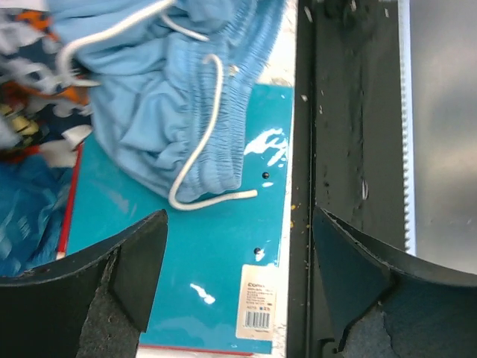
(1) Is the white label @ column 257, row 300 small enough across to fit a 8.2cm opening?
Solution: Yes.
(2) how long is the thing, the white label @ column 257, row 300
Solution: Approx. 7.8cm.
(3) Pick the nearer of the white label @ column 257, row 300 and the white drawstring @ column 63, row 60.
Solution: The white drawstring.
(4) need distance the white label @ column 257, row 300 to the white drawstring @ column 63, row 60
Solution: Approx. 30.6cm.
